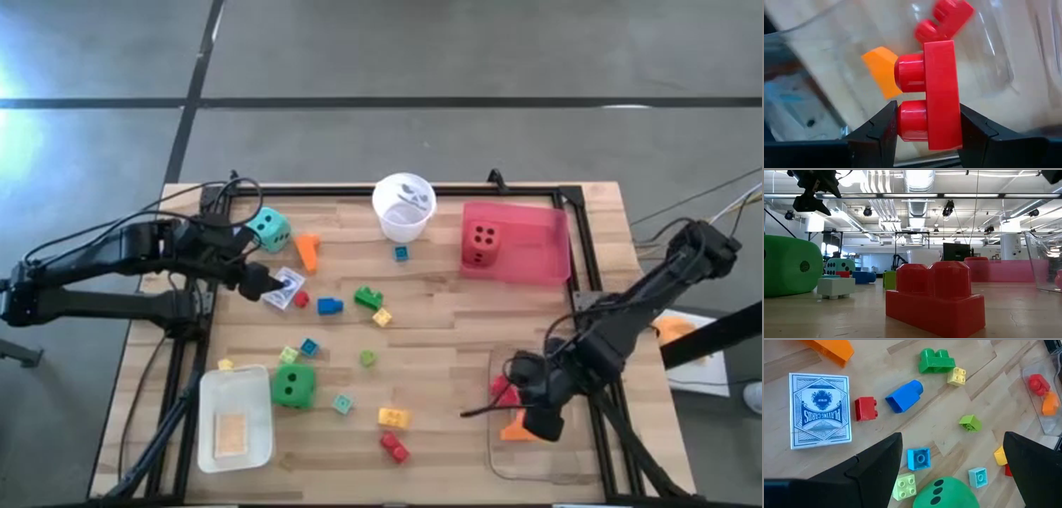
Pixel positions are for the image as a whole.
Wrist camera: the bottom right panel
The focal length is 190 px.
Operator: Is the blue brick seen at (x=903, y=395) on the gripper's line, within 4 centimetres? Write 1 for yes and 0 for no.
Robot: 0
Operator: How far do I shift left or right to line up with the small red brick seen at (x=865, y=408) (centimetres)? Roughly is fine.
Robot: 11 centimetres left
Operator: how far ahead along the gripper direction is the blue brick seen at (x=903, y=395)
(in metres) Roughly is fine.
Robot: 0.18 metres
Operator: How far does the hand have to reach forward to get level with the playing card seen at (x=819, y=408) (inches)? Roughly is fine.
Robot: 5 inches
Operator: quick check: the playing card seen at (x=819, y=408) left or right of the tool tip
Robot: left
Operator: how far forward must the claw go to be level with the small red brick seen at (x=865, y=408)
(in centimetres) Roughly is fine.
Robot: 14 centimetres
